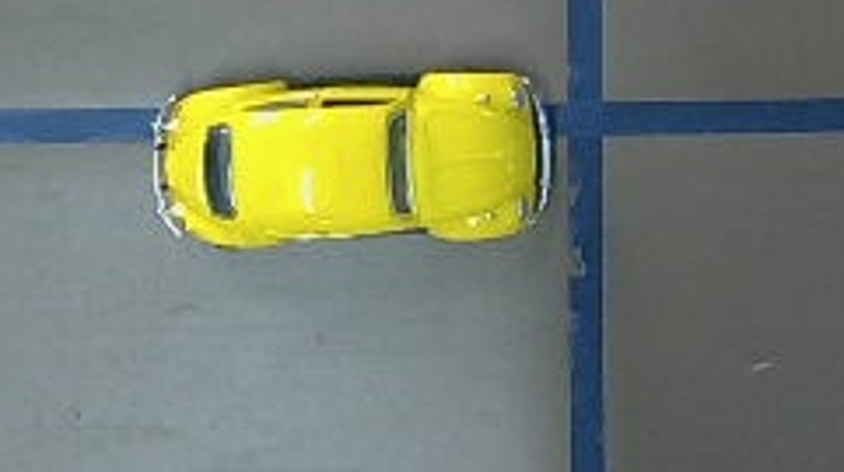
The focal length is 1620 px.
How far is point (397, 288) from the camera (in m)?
0.483
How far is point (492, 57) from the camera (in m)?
0.480
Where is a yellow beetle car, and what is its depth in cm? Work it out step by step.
Position in the image: (274, 162)
Opposite edges: (154, 165), (547, 153)
Size in pixels = sqrt((547 - 154)^2 + (165 - 153)^2) = 393 px
Real size: about 11.2 cm
Distance = focal length * real size / size in pixels = 1620 * 11.2 / 393 = 46.2 cm
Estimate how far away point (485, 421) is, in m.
0.484
